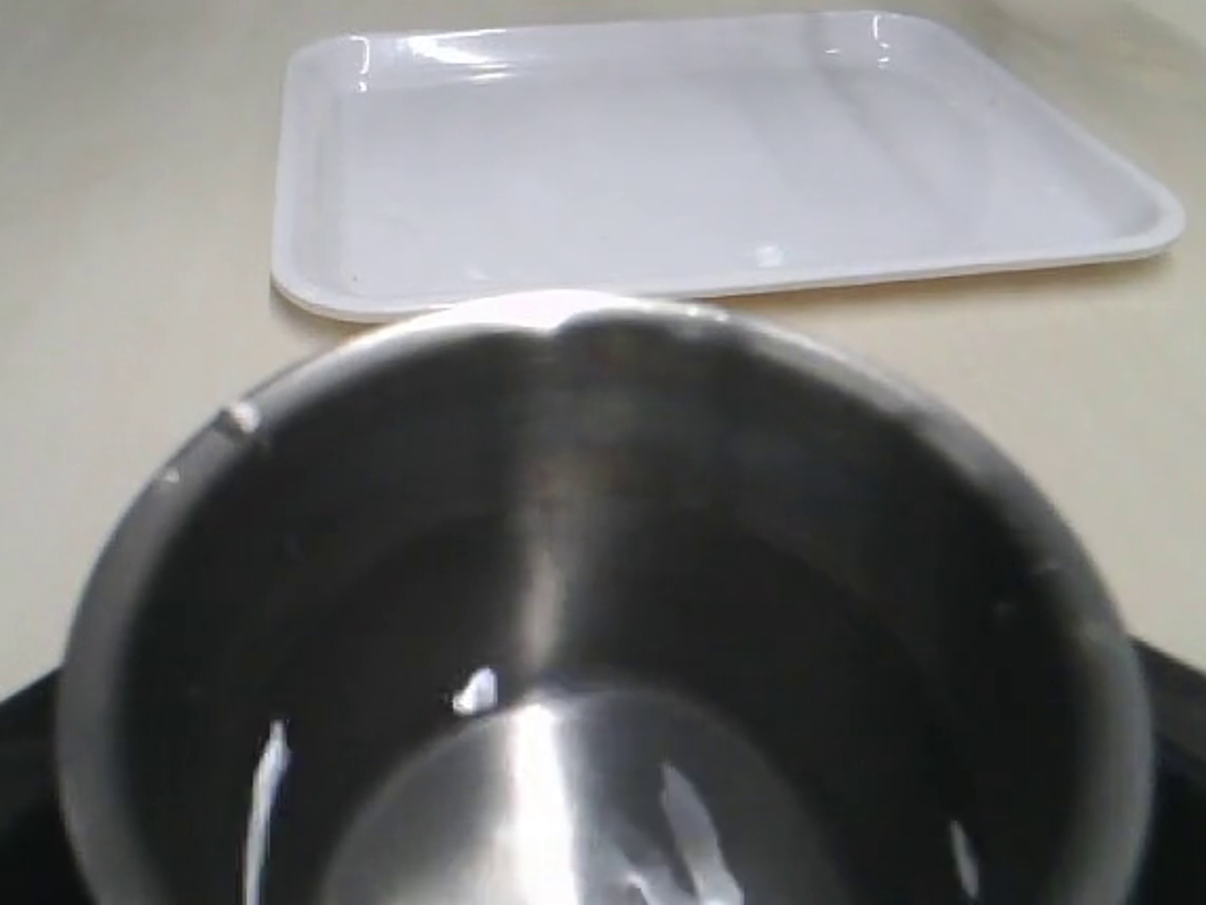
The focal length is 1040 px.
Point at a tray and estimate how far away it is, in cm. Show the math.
Location: (688, 157)
Opposite edges: (280, 183), (1086, 133)
Size in the image = sqrt((1086 - 280)^2 + (183 - 133)^2) = 808 px
Actual size ≈ 26.5 cm
Distance = focal length * actual size / size in the image = 1040 * 26.5 / 808 = 34.1 cm
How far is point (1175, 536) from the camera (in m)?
0.218
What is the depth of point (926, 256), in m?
0.305
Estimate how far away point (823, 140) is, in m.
0.366
